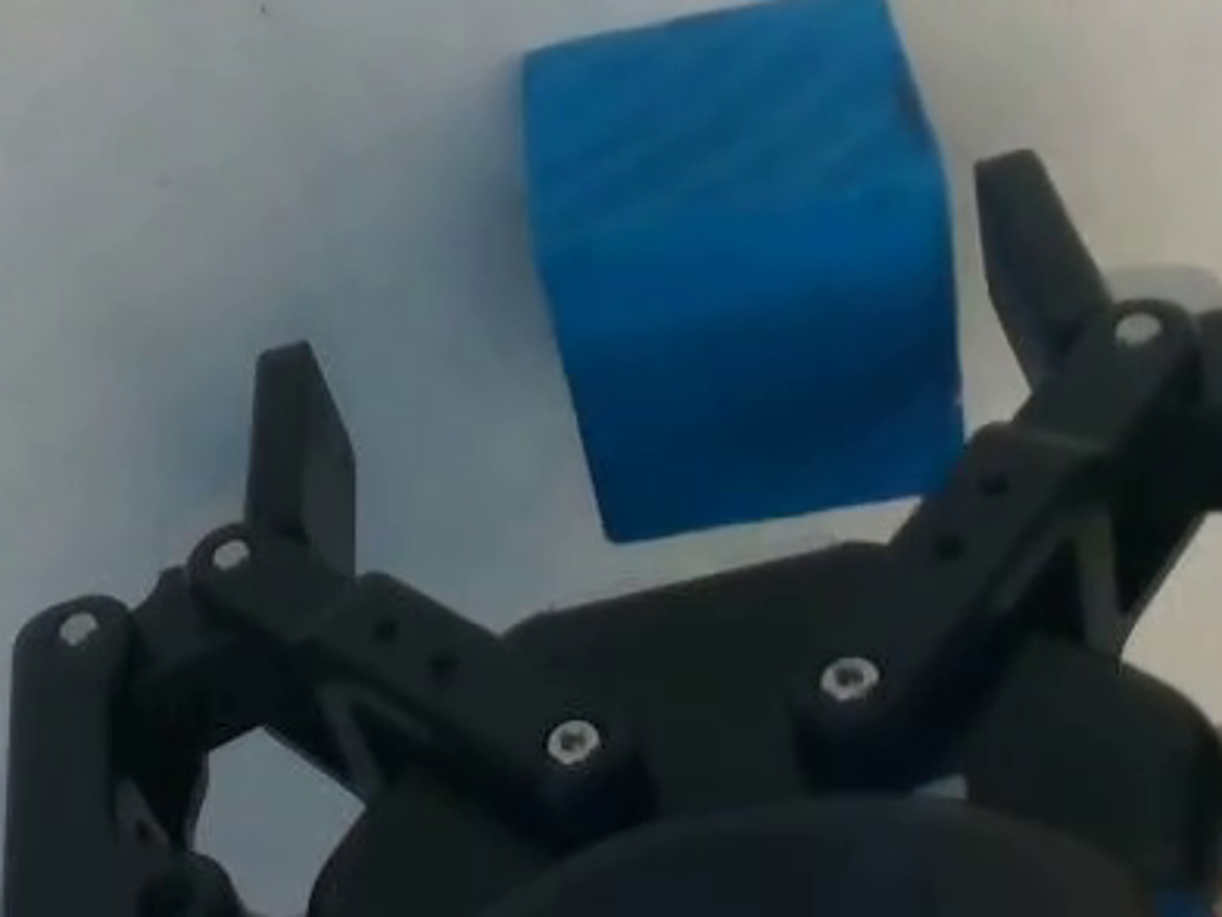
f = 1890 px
> With the gripper opened to 11 centimetres, will the blue cube fit between the fingers? Write 1 for yes and 0 for no.
1
> longest dimension the blue cube
Give it in centimetres.
The longest measurement of the blue cube is around 7 centimetres.
> What's the depth of the blue cube in this frame? Give it in centimetres.
The blue cube appears at a camera distance of 23 centimetres.
